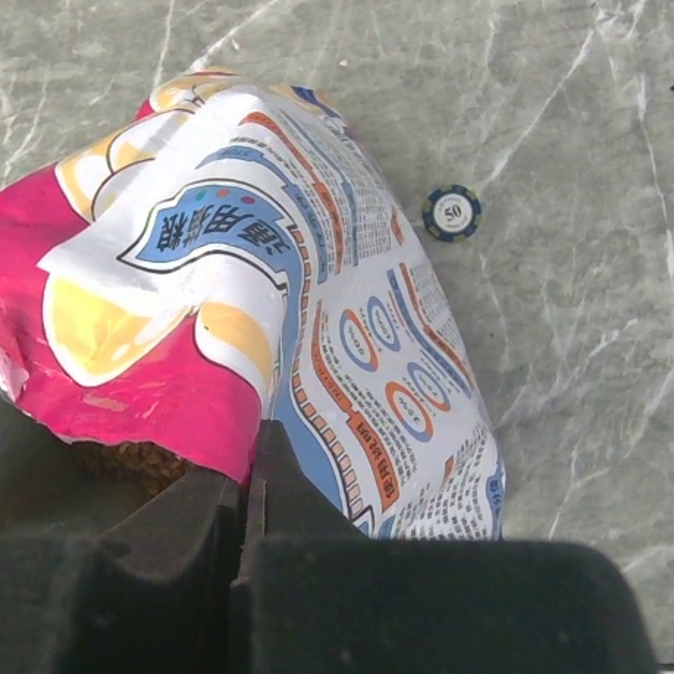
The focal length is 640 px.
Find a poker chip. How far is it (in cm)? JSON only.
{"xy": [451, 212], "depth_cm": 44.5}
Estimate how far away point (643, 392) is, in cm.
44.8
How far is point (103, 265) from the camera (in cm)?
16.9
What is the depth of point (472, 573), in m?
0.032
